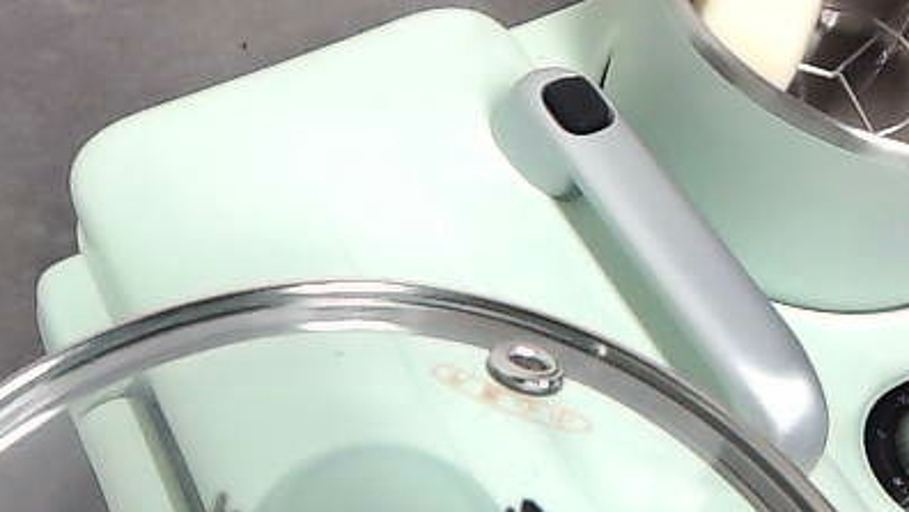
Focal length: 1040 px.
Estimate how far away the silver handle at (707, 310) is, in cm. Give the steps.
Actual size ≈ 13.5 cm
Endpoints: (519, 81), (820, 449)
Size in the image = √((820 - 519)² + (449 - 81)²) = 475 px
Distance = focal length · actual size / size in the image = 1040 · 13.5 / 475 = 29.6 cm
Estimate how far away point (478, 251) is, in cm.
32.6
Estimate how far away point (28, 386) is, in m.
0.17
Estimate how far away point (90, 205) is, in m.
0.33
